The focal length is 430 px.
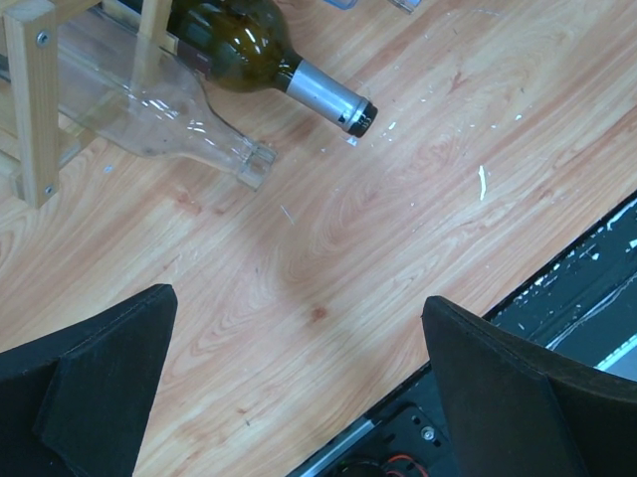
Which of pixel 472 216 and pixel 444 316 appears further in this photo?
pixel 472 216

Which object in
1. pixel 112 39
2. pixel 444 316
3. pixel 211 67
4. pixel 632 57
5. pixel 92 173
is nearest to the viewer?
pixel 444 316

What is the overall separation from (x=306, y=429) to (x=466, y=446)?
377 mm

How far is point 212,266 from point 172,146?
0.599 feet

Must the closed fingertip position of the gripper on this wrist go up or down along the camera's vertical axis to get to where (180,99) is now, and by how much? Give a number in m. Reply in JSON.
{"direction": "up", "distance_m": 0.102}

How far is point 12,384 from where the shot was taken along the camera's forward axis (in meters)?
0.064

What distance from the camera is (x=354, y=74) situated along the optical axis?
1.342 ft

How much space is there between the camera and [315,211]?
0.422 metres

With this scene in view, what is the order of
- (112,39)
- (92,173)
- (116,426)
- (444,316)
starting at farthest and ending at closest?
(92,173), (112,39), (444,316), (116,426)

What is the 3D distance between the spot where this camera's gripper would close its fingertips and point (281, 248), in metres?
0.276

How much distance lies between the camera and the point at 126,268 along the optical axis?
41.1cm

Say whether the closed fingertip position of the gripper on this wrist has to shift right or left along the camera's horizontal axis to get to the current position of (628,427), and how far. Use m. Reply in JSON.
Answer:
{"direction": "right", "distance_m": 0.047}

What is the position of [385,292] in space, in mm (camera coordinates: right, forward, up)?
(68, 440, -55)

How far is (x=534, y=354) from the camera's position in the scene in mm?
92

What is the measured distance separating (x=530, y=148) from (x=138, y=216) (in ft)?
1.281

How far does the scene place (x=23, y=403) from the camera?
0.218ft

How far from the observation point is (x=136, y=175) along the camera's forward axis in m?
0.401

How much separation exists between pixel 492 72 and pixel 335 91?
19.2cm

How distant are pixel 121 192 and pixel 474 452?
0.386 m

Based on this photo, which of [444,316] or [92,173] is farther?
[92,173]

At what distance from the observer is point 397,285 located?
0.440 m

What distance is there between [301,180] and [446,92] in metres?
0.163

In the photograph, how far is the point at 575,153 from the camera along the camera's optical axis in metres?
0.440

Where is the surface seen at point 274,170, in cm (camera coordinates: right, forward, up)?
(-4.3, 41.3, 6.5)

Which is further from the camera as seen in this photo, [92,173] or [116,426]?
[92,173]

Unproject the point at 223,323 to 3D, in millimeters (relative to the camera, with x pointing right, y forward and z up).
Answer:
(-96, 427, -85)

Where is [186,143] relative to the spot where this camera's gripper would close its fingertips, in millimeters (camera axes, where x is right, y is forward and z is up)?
(-73, 109, 78)
